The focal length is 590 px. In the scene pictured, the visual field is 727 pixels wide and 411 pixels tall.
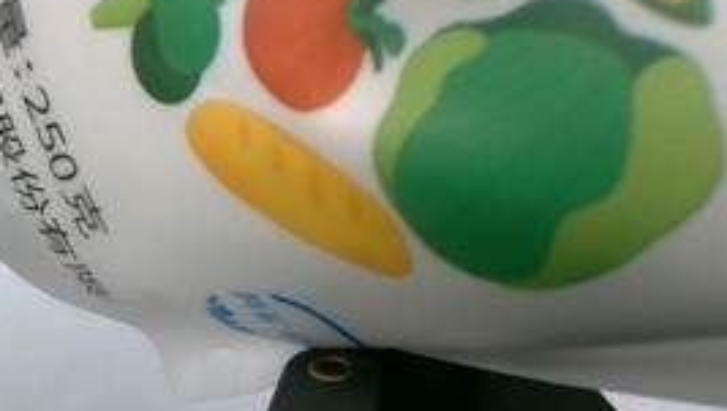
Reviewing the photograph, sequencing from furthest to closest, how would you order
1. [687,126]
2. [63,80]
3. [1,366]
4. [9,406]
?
1. [1,366]
2. [9,406]
3. [63,80]
4. [687,126]

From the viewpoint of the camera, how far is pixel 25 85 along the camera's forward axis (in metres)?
0.066

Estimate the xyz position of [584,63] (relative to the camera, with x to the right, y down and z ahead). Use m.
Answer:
(0.016, -0.010, 0.044)

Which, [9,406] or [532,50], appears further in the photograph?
[9,406]

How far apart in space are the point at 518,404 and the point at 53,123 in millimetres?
62

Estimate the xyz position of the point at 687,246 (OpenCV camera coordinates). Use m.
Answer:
(0.024, 0.003, 0.045)

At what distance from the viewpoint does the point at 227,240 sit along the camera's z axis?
2.54 inches

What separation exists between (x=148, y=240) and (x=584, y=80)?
5.0 centimetres

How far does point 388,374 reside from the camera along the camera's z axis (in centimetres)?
7.9

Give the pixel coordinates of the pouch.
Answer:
(480, 121)

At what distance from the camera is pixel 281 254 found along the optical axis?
63 mm

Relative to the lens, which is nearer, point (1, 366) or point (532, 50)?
point (532, 50)

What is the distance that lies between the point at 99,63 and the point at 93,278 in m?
0.030

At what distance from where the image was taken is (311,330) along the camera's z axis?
0.074 meters

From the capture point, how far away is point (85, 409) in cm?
22.7

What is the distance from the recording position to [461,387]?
7.8 cm

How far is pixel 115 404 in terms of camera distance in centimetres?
22.5
